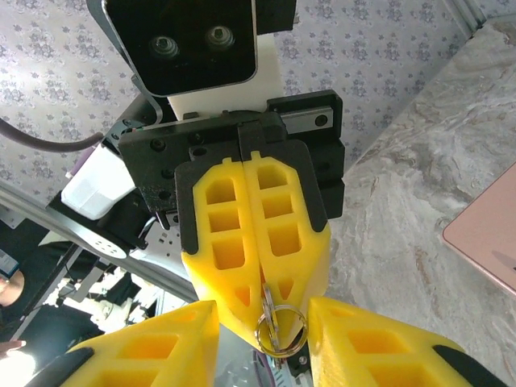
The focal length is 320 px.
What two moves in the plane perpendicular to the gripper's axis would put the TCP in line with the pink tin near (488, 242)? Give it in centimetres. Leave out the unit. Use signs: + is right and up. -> 25.0, -12.6
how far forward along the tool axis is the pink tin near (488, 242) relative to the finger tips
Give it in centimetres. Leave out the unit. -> 21.6
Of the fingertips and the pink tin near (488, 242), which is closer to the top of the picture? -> the pink tin near (488, 242)
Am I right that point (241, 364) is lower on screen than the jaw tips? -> yes
